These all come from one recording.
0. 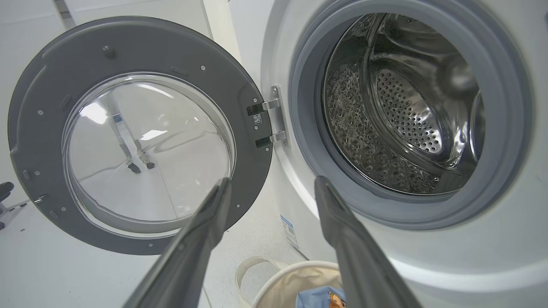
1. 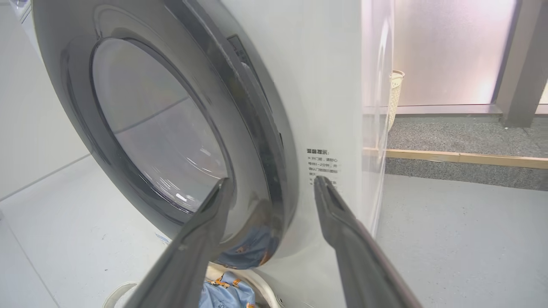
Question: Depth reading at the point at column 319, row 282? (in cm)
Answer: 33.0

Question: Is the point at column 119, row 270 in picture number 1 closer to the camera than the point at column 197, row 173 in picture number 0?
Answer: No

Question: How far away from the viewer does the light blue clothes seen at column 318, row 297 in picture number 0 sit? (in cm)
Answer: 34.5

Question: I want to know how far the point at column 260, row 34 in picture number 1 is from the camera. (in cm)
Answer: 17.7

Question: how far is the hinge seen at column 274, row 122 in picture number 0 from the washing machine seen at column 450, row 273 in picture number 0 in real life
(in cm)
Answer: 39.4

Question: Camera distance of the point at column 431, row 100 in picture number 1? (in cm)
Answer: 96.9

